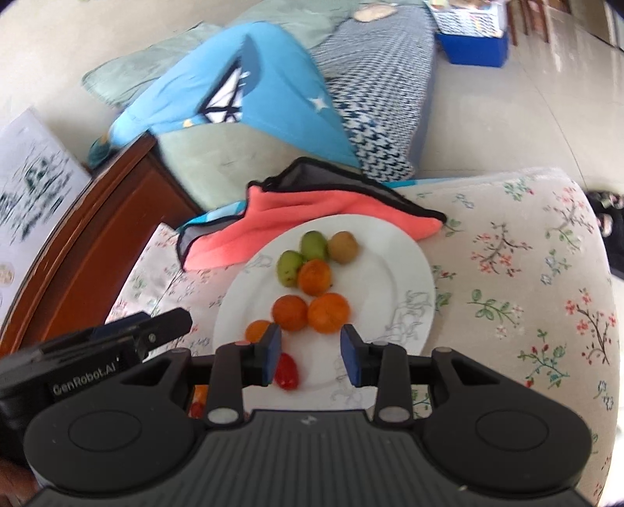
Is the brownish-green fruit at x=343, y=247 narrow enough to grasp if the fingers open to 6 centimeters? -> yes
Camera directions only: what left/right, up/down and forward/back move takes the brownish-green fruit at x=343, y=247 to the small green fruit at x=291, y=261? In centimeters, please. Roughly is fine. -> left: 5 centimeters, down: 1 centimeter and forward: 1 centimeter
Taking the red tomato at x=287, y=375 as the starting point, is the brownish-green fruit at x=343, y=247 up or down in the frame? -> up
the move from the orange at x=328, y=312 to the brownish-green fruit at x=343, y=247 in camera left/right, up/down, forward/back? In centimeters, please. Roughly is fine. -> right: 2 centimeters, up: 5 centimeters and forward: 4 centimeters
